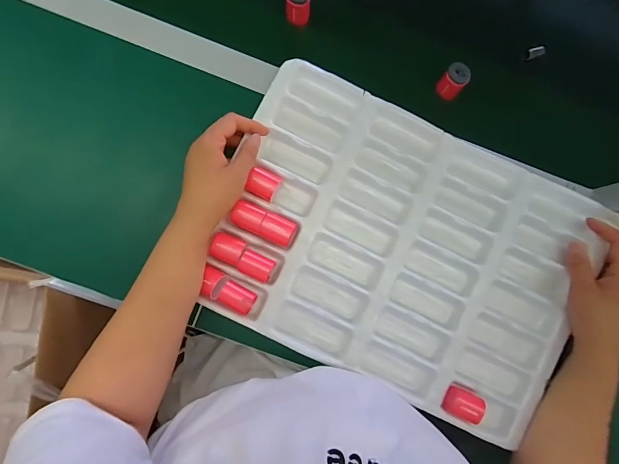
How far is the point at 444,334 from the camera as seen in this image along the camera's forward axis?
437 mm

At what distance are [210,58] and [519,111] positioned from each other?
0.59 m

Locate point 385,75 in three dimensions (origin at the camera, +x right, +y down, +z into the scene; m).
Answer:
(0.229, -0.474, 1.105)

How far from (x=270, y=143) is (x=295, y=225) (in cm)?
11.4

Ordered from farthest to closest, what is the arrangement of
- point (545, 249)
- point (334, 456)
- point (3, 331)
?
point (3, 331)
point (545, 249)
point (334, 456)

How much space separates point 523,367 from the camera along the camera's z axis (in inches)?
17.18

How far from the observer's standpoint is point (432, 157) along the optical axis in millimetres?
454

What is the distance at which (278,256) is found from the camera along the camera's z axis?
0.43 meters

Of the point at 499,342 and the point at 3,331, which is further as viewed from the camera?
the point at 3,331

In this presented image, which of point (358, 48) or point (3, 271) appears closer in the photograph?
point (3, 271)

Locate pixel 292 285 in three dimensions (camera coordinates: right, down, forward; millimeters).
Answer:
(-20, 63, 429)

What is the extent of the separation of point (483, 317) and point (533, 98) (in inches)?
18.03

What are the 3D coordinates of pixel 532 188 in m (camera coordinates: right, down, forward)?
(0.275, -0.054, 0.446)

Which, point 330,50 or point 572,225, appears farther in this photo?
point 330,50

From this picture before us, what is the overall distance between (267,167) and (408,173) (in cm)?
17.7

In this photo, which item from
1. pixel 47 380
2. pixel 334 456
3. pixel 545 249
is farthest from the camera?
pixel 545 249

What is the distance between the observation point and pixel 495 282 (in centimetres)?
44.6

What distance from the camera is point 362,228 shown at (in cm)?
45.3

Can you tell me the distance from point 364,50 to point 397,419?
1114 millimetres

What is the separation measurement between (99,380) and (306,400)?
20.0 centimetres

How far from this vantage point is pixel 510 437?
1.392 feet

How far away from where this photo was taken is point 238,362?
17.96 inches

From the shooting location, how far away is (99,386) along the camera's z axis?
340mm
